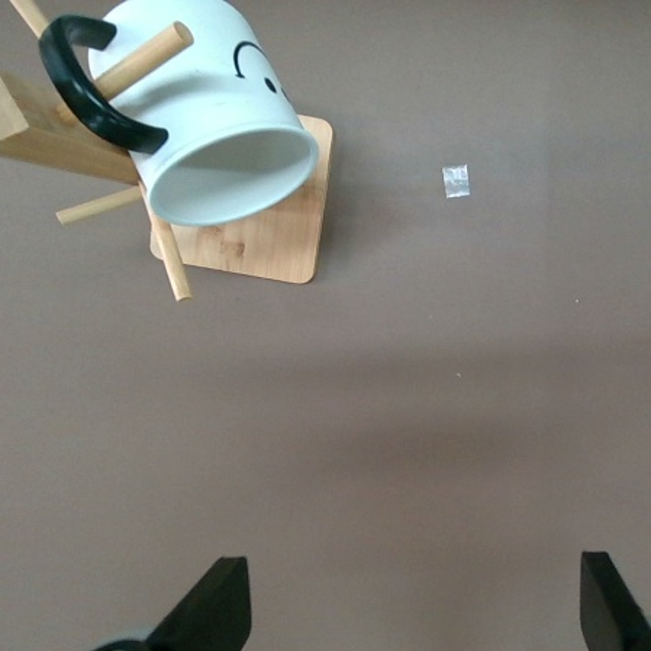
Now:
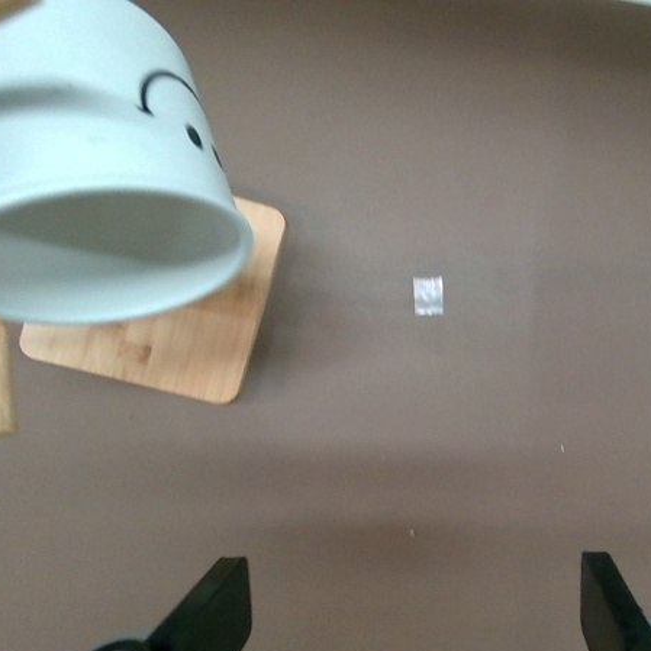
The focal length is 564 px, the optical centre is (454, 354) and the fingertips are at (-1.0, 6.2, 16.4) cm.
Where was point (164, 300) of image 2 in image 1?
[255, 204]
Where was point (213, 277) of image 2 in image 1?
[291, 183]
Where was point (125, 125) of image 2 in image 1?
[233, 91]
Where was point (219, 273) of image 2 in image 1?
[295, 179]
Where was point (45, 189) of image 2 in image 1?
[200, 142]
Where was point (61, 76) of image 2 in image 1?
[194, 68]
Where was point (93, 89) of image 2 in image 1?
[210, 69]
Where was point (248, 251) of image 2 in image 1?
[315, 161]
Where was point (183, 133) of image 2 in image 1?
[264, 85]
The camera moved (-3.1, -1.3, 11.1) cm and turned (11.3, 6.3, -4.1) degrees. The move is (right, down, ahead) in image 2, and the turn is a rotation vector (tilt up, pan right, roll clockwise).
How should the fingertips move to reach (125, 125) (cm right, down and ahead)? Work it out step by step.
Match in image 1: (233, 91)
Lens distortion: small
With the camera's turn undone = (233, 91) rotated by (-11.3, -6.3, 4.1) degrees = (193, 191)
Disparity in x = 193 - 125 = 68 px
Pixels from centre = 193 - 454 = -261 px
Depth = (focal length × move right - pixels from centre × move ahead) / disparity = (564 × (-3.1) - (-261) × 11.1) / 68 = (-1748.4 - (-2897.1)) / 68 = 1148.7 / 68 = 16.9 cm
Right of the camera ≈ -10.0 cm
Down from the camera ≈ -7.0 cm
Offset = (right, down, depth) - fingertips = (-10.0, -7.0, 16.9) - (-1.0, 6.2, 16.4) = (-9.0, -13.2, 0.5) cm
Would the fingertips close on that exact spot? no
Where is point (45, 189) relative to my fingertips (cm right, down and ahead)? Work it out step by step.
Match in image 1: (200, 142)
Lens distortion: small
With the camera's turn undone = (200, 142) rotated by (-11.3, -6.3, 4.1) degrees = (151, 234)
Disparity in x = 151 - 45 = 106 px
Pixels from centre = 151 - 454 = -303 px
Depth = (focal length × move right - pixels from centre × move ahead) / disparity = (564 × (-3.1) - (-303) × 11.1) / 106 = (-1748.4 - (-3363.3)) / 106 = 1614.9 / 106 = 15.2 cm
Right of the camera ≈ -11.2 cm
Down from the camera ≈ -4.5 cm
Offset = (right, down, depth) - fingertips = (-11.2, -4.5, 15.2) - (-1.0, 6.2, 16.4) = (-10.2, -10.7, -1.2) cm
Would the fingertips close on that exact spot? no
